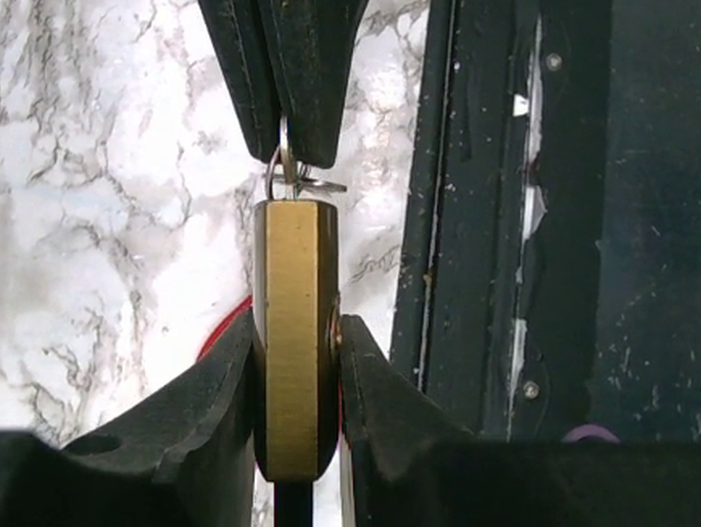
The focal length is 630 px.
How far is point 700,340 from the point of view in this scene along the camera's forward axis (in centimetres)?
48.2

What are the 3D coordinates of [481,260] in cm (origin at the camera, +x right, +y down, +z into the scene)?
(9.2, -0.2, 45.2)

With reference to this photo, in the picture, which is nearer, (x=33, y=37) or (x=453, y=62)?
(x=33, y=37)

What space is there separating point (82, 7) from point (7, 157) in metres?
0.110

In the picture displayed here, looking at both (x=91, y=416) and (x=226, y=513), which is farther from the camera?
(x=91, y=416)

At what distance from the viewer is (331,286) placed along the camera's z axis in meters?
0.104

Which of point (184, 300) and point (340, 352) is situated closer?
point (340, 352)

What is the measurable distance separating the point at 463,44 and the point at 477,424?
272 mm

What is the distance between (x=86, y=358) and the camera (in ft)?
1.288

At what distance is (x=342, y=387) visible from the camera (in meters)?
0.110

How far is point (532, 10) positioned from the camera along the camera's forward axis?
1.542 feet

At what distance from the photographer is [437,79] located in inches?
17.84

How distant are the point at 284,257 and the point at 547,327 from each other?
39.2 cm

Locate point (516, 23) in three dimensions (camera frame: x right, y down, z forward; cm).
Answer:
(12.3, -17.8, 46.7)

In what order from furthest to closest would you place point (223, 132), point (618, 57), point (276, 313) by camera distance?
point (618, 57) > point (223, 132) > point (276, 313)

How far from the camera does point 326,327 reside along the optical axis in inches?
4.03

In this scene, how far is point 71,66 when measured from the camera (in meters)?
0.401

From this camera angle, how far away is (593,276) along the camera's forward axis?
46.7cm

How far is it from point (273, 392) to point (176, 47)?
1.219 ft

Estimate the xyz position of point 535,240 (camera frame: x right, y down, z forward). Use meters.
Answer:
(0.133, -0.016, 0.459)

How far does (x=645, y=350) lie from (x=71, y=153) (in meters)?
0.426

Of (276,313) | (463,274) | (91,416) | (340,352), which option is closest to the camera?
(276,313)

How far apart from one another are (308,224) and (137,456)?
0.144 ft
